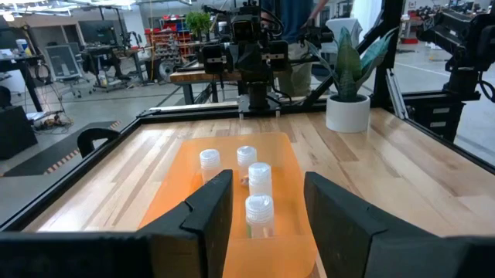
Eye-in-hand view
[INFO] end effector to the bottle near (246, 151) axial: 10.9 inches
[INFO] the bottle near (246, 151) horizontal offset from tool tip: left 0.6 inches
